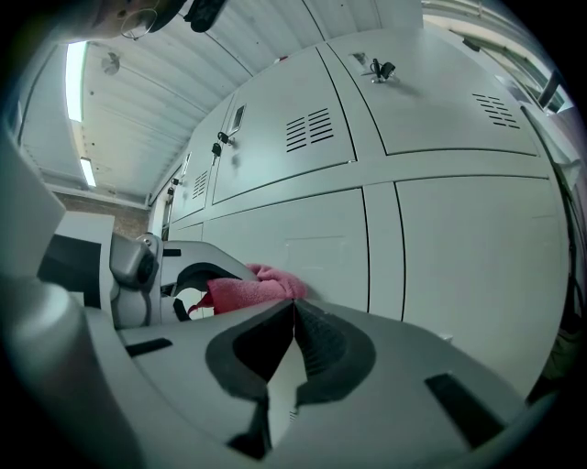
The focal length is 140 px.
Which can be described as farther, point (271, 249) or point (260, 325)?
point (271, 249)

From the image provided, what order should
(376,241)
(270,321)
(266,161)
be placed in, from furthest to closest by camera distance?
(266,161) → (376,241) → (270,321)

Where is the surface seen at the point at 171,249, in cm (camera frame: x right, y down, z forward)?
(-9.9, 1.4, 9.2)

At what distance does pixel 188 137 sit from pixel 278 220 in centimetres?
223.0

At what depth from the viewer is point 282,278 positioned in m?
0.127

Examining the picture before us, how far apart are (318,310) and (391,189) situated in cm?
11.9

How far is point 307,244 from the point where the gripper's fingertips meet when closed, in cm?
5.9

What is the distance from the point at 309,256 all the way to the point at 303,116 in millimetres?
196

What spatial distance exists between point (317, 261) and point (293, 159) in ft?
0.420

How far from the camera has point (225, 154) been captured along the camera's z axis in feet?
0.837

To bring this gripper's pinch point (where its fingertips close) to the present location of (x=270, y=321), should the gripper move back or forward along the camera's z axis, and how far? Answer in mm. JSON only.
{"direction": "back", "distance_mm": 35}

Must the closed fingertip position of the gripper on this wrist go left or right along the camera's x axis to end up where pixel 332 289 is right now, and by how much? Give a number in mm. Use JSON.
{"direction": "right", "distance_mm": 45}

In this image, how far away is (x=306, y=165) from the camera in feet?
0.508

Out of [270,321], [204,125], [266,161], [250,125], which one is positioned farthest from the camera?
[204,125]

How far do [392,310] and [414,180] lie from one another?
0.118m

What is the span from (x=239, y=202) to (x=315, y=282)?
15.8 centimetres

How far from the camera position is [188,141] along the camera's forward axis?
4.713 ft

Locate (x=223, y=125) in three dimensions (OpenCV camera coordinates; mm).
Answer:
(-185, -284, 294)

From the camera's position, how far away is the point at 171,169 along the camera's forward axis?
67.41 inches

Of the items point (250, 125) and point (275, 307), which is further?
point (250, 125)

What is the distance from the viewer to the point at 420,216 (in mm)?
94

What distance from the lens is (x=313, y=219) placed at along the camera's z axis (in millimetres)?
143

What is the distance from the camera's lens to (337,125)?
0.463ft

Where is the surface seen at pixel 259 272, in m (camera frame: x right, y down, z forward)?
(-0.037, 0.044, 0.146)

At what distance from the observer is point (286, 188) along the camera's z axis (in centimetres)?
16.4

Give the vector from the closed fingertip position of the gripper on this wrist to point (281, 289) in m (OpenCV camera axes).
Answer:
(-0.003, -0.005, 0.006)

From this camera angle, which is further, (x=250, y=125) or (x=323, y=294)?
(x=250, y=125)
